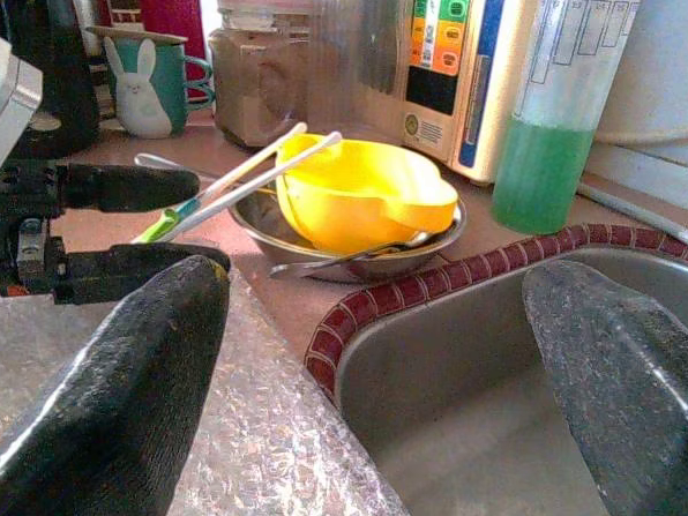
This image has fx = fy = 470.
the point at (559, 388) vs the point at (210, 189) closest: the point at (559, 388)
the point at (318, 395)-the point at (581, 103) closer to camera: the point at (318, 395)
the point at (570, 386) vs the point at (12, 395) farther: the point at (12, 395)
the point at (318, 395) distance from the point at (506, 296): 201 millimeters
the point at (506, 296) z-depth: 339 millimeters
